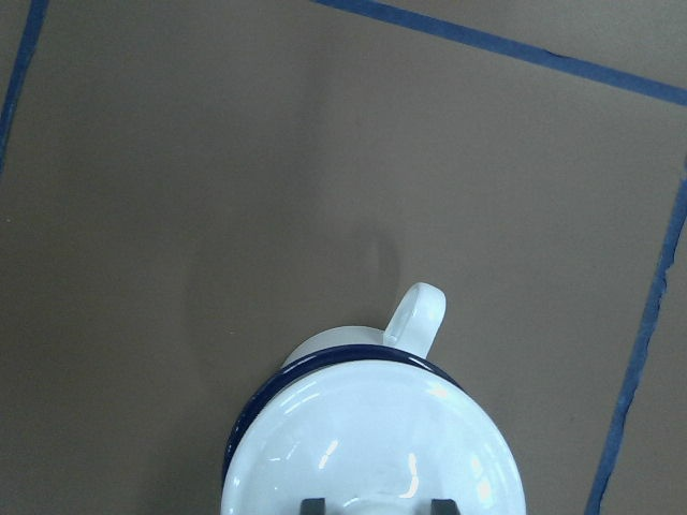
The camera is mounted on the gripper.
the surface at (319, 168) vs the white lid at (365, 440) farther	The surface at (319, 168).
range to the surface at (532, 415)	30 cm.
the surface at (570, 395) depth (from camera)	30 cm.
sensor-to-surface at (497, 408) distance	30 cm.
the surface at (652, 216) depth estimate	30 cm.
